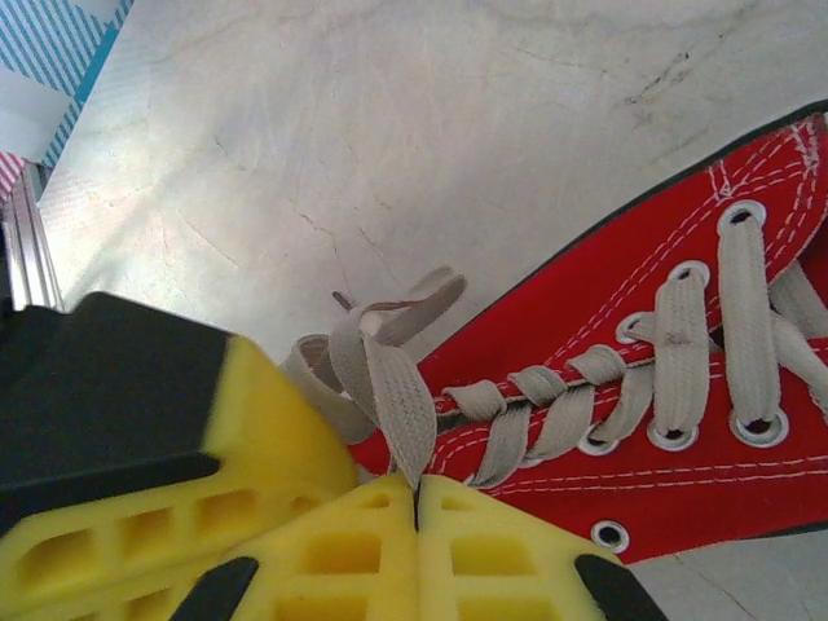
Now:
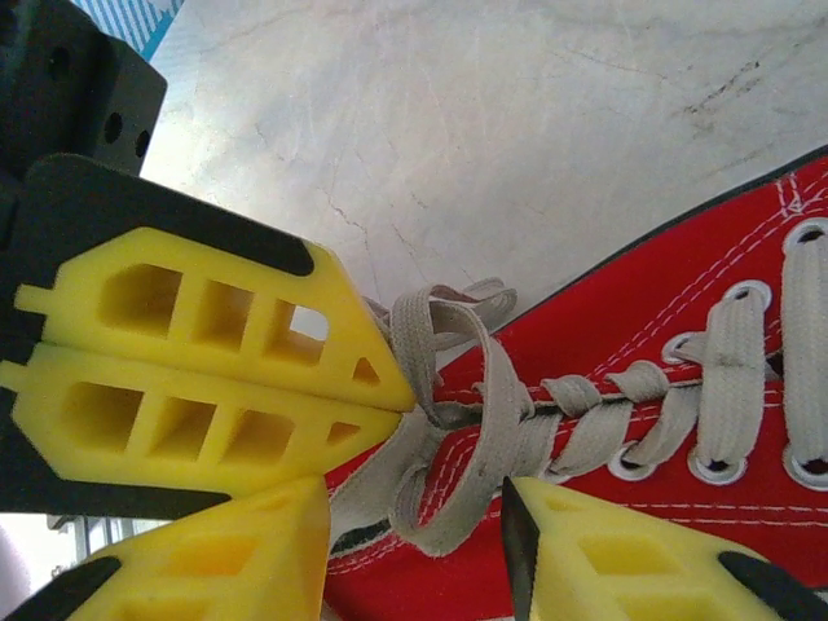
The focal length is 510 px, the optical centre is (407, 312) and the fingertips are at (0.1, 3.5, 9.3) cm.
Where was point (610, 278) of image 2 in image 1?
[564, 268]
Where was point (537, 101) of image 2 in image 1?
[488, 99]
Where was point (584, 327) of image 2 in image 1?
[546, 317]
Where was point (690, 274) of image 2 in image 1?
[636, 259]
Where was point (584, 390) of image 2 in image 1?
[549, 381]
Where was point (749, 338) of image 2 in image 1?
[693, 315]
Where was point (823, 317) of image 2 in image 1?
[754, 292]
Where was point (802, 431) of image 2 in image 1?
[744, 396]
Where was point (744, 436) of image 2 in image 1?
[695, 406]
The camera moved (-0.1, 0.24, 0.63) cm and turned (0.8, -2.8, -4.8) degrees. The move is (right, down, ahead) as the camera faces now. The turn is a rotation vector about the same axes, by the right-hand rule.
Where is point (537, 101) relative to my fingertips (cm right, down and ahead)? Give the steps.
In image 1: (488, 99)
Lens distortion: small
With the camera's turn undone = (488, 99) rotated by (-0.8, 2.8, 4.8) degrees = (531, 114)
Parallax in y = 114 - 101 = 13 px
Pixels from centre = 114 - 312 = -198 px
Depth = (focal length * move down - pixels from centre * move ahead) / parallax = (510 * 0.24 - (-198) * 0.63) / 13 = (122.4 - (-124.74)) / 13 = 247.14 / 13 = 19.0 cm
Right of the camera = (x - centre x) * depth / focal length = (537 - 407) * 19.0 / 510 = 4.8 cm
Down from the camera = (y - centre y) * depth / focal length = (101 - 312) * 19.0 / 510 = -7.9 cm
Offset = (right, down, depth) - fingertips = (4.8, -7.9, 19.0) - (0.1, 3.5, 9.3) = (4.7, -11.4, 9.7) cm
Is that point where the fingertips would close? no
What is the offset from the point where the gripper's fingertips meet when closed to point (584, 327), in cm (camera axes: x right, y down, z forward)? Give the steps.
In image 1: (546, 317)
Lens distortion: small
With the camera's turn undone = (546, 317) rotated by (-0.8, 2.8, 4.8) degrees = (572, 337)
Parallax in x = 572 - 584 = -12 px
Pixels from centre = 572 - 407 = 165 px
Depth = (focal length * move right - pixels from centre * move ahead) / parallax = (510 * (-0.1) - 165 * 0.63) / (-12) = (-51 - 103.95) / (-12) = -154.95 / (-12) = 12.9 cm
Right of the camera = (x - centre x) * depth / focal length = (584 - 407) * 12.9 / 510 = 4.5 cm
Down from the camera = (y - centre y) * depth / focal length = (327 - 312) * 12.9 / 510 = 0.4 cm
Offset = (right, down, depth) - fingertips = (4.5, 0.4, 12.9) - (0.1, 3.5, 9.3) = (4.4, -3.1, 3.6) cm
Is that point where the fingertips would close? no
